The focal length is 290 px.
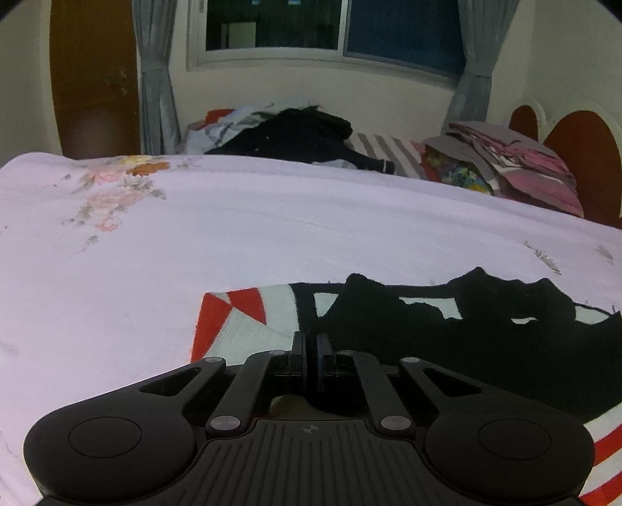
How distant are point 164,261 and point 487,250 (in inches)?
12.20

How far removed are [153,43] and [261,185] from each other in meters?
1.561

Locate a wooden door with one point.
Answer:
[93,78]

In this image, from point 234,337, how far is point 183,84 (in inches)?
69.68

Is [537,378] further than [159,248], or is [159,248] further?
[159,248]

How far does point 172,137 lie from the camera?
4.720 ft

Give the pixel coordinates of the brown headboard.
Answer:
(579, 156)

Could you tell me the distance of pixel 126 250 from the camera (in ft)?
0.731

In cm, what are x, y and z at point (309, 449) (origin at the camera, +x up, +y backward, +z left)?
(-3.7, -5.3, 0.1)

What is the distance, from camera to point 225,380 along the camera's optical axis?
3.49 inches

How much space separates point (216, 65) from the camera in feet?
4.219

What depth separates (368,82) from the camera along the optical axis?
1.371 metres

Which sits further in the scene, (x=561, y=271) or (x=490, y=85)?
(x=490, y=85)

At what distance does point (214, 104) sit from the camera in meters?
1.418

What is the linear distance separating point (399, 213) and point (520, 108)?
1.759 metres

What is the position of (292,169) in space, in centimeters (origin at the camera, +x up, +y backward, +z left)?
(13.2, -36.1, 2.5)

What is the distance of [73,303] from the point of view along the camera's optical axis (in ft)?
0.563

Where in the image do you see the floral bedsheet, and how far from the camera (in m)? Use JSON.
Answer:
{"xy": [272, 234], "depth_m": 0.254}

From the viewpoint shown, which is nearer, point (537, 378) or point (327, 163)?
point (537, 378)

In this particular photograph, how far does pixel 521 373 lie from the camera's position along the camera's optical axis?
0.513 ft
